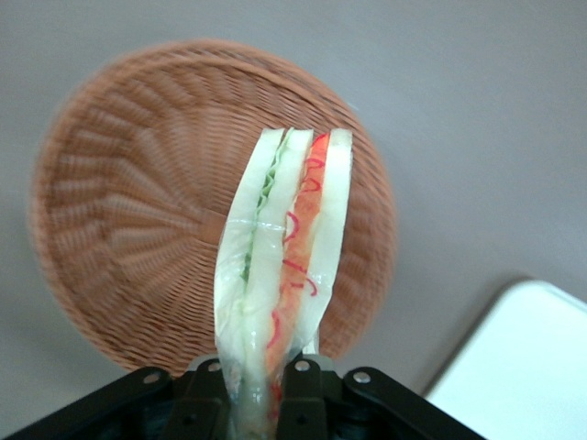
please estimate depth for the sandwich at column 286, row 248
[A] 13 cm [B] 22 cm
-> A
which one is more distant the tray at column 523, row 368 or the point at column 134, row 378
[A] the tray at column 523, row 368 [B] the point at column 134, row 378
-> A
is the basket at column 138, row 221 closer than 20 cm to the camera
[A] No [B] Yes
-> A
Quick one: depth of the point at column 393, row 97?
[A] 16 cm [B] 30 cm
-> B
